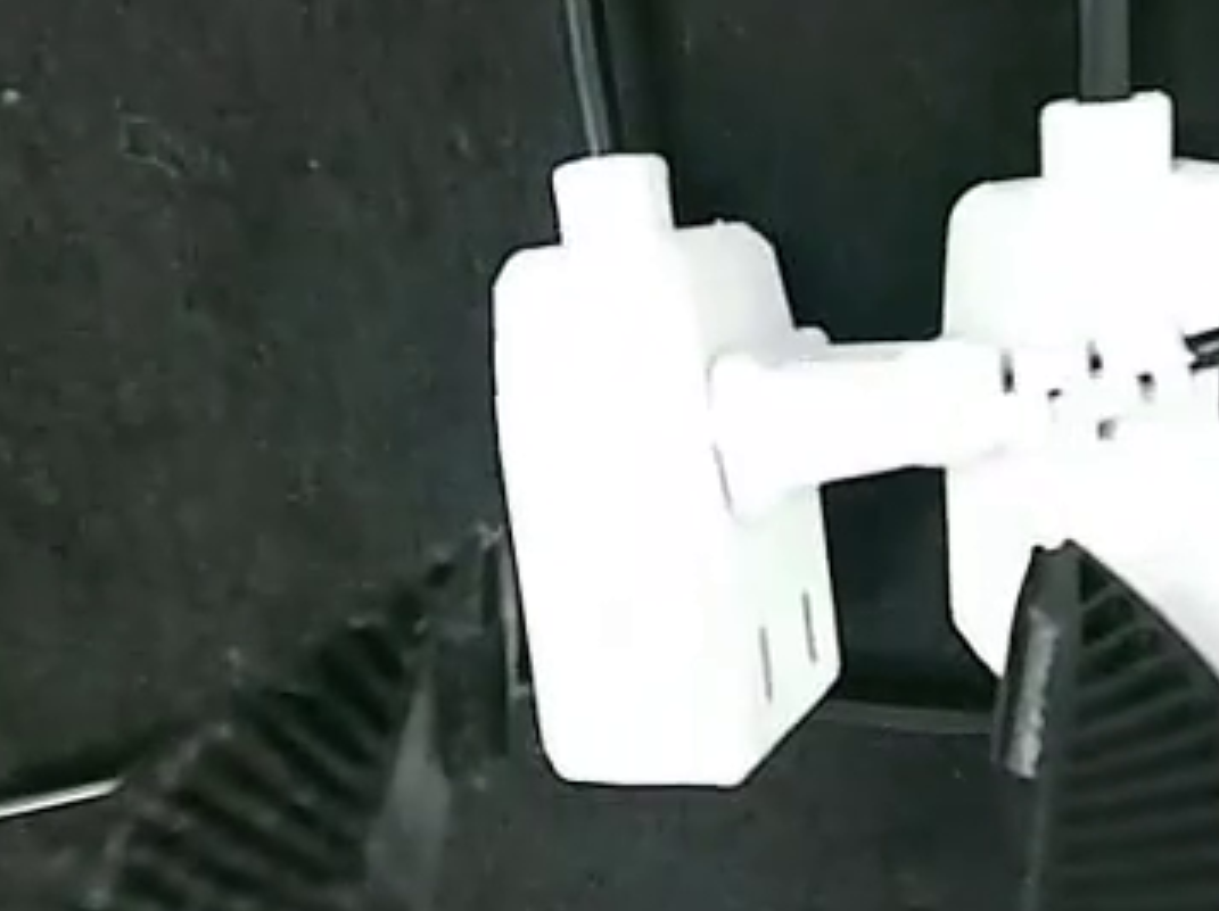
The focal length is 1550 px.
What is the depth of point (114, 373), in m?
0.16
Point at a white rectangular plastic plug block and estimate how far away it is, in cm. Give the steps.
Pixel: (681, 615)
Opposite edges: (616, 159), (702, 784)
Apparent size = √((702 − 616)² + (784 − 159)²) = 631 px
Real size ≈ 5.5 cm
Depth = focal length × real size ÷ apparent size = 1550 × 5.5 ÷ 631 = 13.5 cm
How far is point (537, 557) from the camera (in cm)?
13.3
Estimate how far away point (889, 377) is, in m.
0.13
